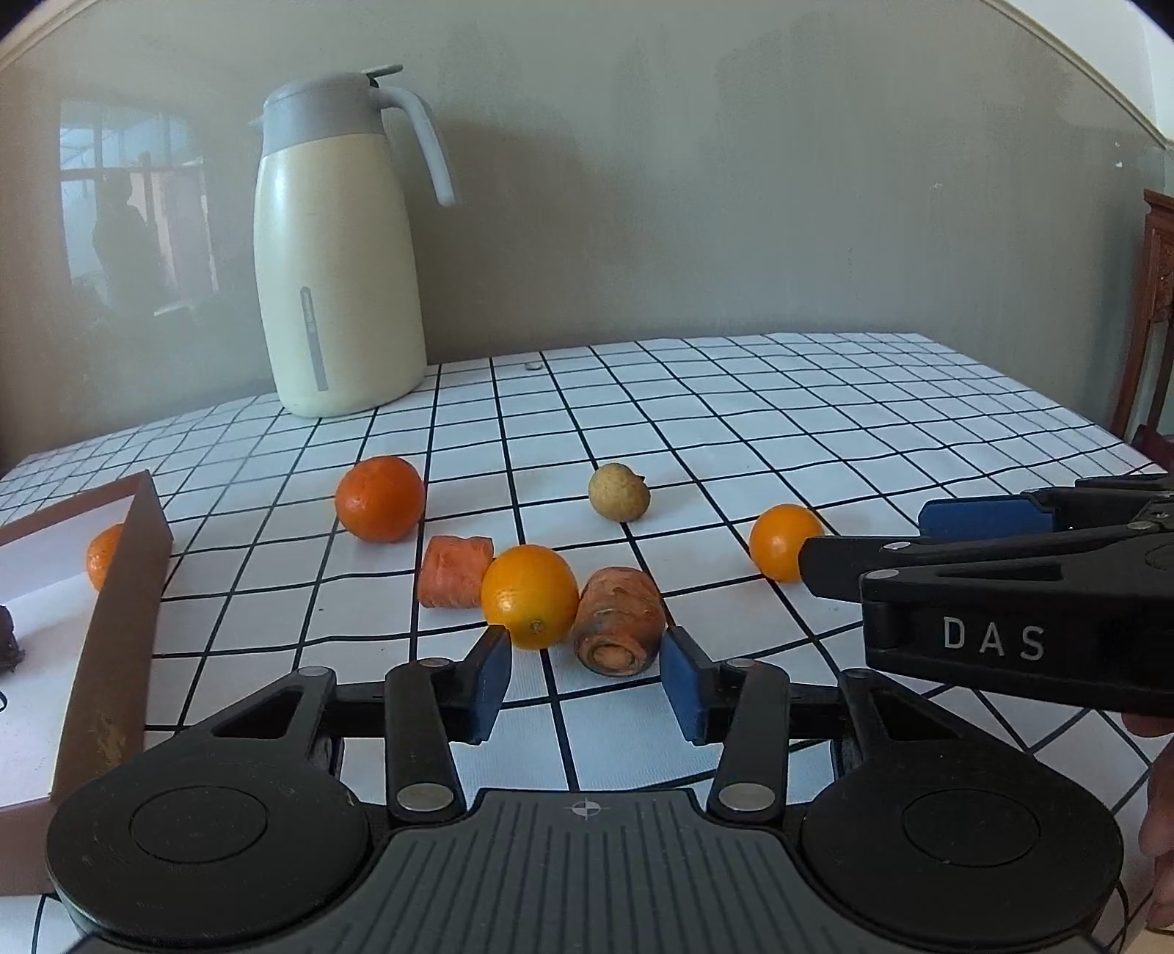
> Reading the image from its left edge, does the cream thermos jug come later than the beige round fruit at column 617, row 492?
no
> If a divider is placed between the beige round fruit at column 617, row 492 and the cream thermos jug, on which side of it in the image does the beige round fruit at column 617, row 492 end up, left or right?
right
